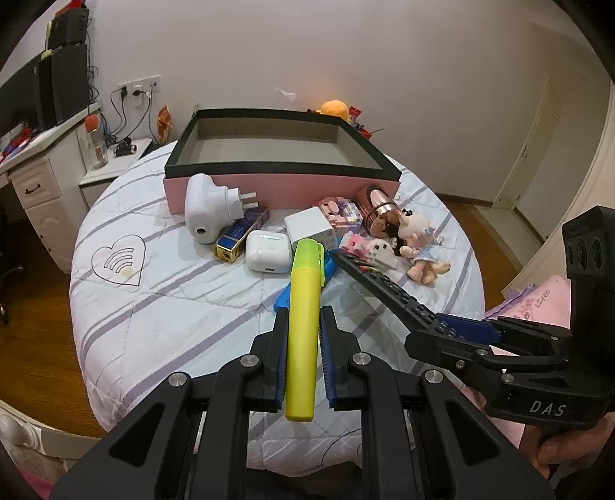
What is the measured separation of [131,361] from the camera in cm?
12.6

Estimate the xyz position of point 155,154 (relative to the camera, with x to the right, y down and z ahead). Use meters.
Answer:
(-0.252, -0.170, 0.325)

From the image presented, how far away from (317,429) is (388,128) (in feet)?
5.302

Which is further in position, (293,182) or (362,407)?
(293,182)

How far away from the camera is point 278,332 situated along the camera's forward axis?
0.320 feet

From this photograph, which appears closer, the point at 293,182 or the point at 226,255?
the point at 226,255

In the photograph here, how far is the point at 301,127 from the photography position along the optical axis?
41.7 cm

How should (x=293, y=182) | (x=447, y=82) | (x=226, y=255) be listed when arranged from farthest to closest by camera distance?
(x=447, y=82)
(x=293, y=182)
(x=226, y=255)

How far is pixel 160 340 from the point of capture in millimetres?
144

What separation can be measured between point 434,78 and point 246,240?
1.694 meters

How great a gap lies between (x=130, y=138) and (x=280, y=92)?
84.5 centimetres

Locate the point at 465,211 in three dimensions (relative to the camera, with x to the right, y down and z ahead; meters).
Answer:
(1.696, -0.434, 2.004)

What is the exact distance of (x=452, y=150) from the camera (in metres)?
1.560

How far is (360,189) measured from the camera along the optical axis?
0.273 m

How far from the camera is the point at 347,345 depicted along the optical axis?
9.0cm

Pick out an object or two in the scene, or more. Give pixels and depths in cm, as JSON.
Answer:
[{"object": "yellow highlighter", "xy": [304, 327], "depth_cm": 10.3}, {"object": "bed", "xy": [153, 308], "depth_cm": 15.9}, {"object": "box", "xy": [283, 169], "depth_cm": 23.6}]

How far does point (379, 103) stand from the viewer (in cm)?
117.4

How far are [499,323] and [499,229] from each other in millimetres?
2818
